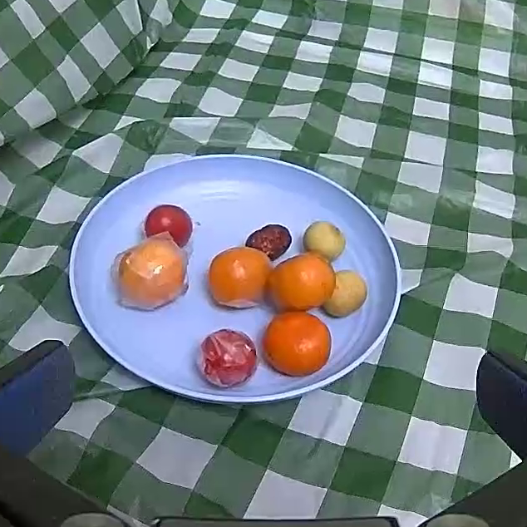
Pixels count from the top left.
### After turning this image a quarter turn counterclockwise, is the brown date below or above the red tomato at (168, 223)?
Above

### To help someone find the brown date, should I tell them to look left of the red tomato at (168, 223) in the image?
No

